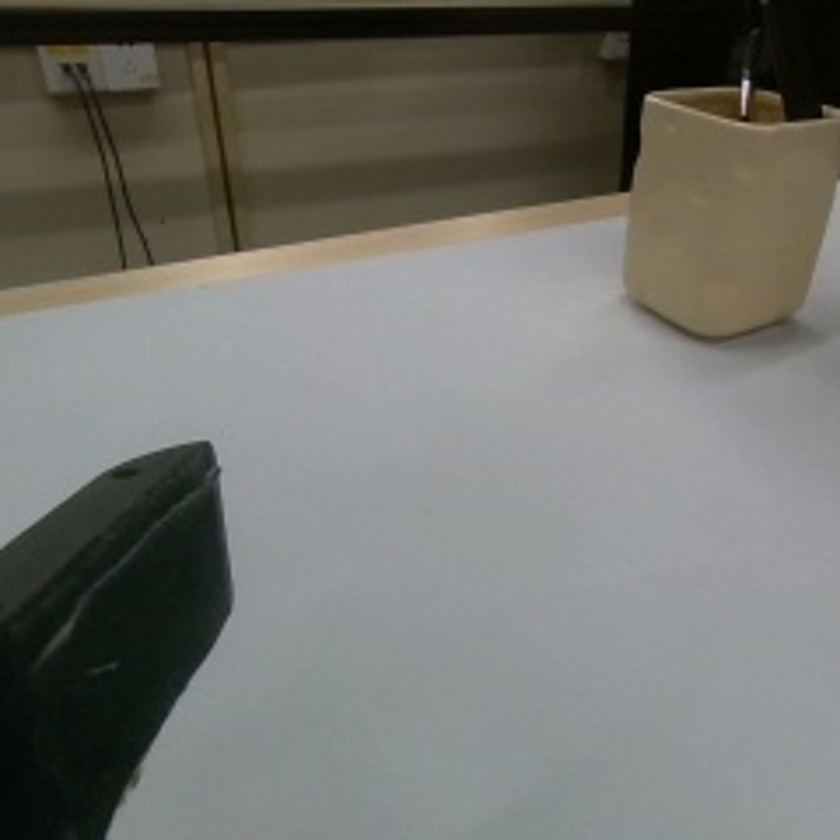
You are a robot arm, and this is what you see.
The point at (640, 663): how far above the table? It's 0.000 metres up.
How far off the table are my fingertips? I'd estimate 0.110 metres.
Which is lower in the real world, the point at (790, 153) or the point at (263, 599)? The point at (263, 599) is lower.
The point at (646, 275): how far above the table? Its height is 0.023 metres.
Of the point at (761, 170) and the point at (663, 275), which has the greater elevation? It's the point at (761, 170).
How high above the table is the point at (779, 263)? It's 0.042 metres up.
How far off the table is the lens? It's 0.178 metres up.
